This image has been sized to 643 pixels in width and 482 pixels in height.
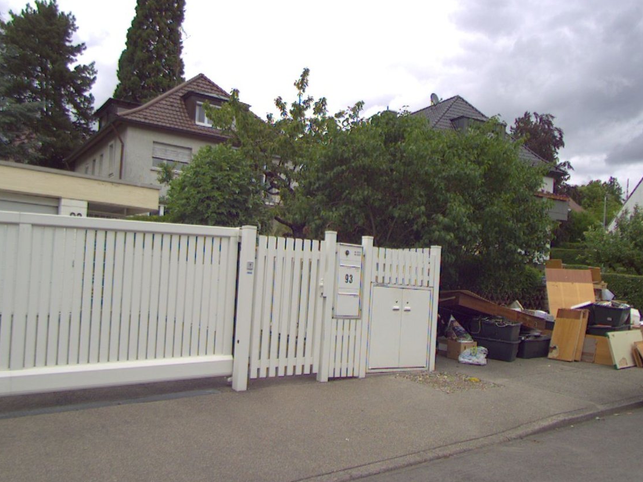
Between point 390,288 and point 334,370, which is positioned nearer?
point 334,370

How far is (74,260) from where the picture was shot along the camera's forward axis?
5.13 metres

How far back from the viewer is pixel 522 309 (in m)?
10.9

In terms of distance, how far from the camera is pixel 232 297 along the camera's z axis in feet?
19.9

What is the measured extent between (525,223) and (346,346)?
5.00 m

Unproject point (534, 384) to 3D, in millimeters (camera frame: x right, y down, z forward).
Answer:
(2726, 1774, 7548)

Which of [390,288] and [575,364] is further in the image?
[575,364]

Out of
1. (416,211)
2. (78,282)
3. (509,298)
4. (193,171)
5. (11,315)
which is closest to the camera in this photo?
(11,315)

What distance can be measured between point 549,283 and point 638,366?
2.85 meters

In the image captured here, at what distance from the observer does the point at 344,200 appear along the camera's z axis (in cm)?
875

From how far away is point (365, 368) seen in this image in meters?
7.25

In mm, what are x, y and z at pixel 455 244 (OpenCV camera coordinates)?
(2143, 65, 9489)

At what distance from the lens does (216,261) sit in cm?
611

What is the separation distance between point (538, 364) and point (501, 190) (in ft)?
9.07

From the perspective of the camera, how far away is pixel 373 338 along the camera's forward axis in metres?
7.37

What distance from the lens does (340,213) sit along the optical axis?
8713 millimetres

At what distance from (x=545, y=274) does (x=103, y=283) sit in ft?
30.8

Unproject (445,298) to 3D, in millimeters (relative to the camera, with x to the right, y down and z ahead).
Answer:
(1996, 908, 9472)

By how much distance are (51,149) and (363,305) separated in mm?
47285

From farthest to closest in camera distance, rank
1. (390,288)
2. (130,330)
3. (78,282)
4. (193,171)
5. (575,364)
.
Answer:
(193,171)
(575,364)
(390,288)
(130,330)
(78,282)

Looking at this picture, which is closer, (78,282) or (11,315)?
(11,315)

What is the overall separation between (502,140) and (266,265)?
4988 mm

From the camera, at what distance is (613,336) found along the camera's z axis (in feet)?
31.9
